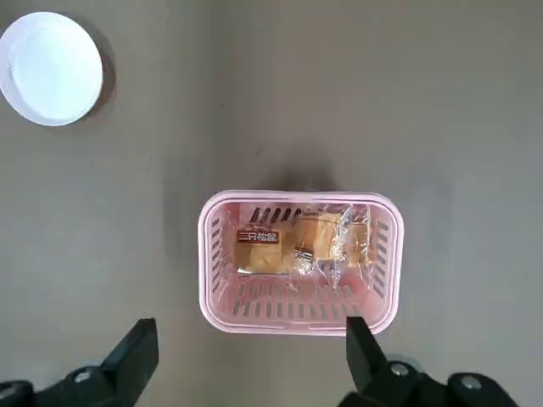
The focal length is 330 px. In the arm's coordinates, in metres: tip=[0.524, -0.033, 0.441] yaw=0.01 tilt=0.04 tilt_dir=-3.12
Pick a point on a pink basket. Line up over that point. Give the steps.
Pink basket: at (257, 304)
Going straight down, the gripper lands at: (278, 207)
Error right in the image ≈ -0.032 m
Error up in the image ≈ -0.145 m
Image right, in the arm's axes = (cos(yaw), sin(yaw)) = (cos(0.01), sin(0.01)) = (1.000, 0.010)
Image up, in the arm's axes = (-sin(yaw), cos(yaw)) = (-0.010, 1.000)
Move = error right × image right + error up × image up = -0.032 × (1.000, 0.010) + (-0.145) × (-0.010, 1.000) = (-0.031, -0.145) m
Target = tip + move = (0.524, -0.033) + (-0.031, -0.145) = (0.493, -0.178) m
Length of the move = √((-0.031)² + (-0.145)²) = 0.148 m
Lined up before moving (within 0.02 m)? 0.148 ≥ 0.02, so no
